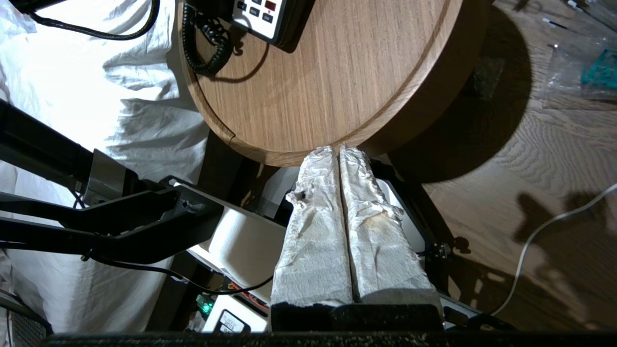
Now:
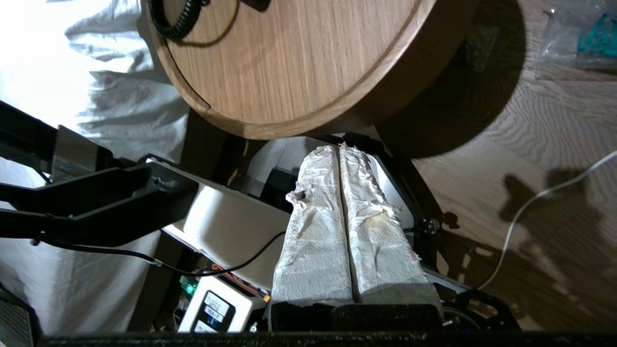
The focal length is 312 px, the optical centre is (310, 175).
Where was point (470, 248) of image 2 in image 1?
[482, 274]
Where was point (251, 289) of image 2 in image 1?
[265, 309]
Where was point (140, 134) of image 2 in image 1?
[162, 156]
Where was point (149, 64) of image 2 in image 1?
[175, 93]
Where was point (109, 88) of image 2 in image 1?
[137, 115]
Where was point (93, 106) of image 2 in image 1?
[122, 130]
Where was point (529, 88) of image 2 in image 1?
[536, 117]
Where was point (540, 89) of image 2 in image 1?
[547, 118]
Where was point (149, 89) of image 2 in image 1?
[173, 115]
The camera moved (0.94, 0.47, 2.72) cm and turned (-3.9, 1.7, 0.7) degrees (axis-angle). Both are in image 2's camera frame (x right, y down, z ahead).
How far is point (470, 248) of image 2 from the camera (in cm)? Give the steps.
Same point in image 1: (482, 274)
Lens distortion: small
With the camera's turn undone = (482, 274) rotated by (3.9, -1.7, -0.7) degrees = (468, 248)
Disparity in x = 468 − 470 = -2 px, too small to triangulate
Estimated depth ≈ 82.1 cm
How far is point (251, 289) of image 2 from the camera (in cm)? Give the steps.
Same point in image 1: (265, 309)
Lens distortion: small
With the camera's turn undone = (265, 309) rotated by (3.9, -1.7, -0.7) degrees = (258, 286)
Disparity in x = 258 − 251 = 7 px, too small to triangulate
Estimated depth ≈ 53.5 cm
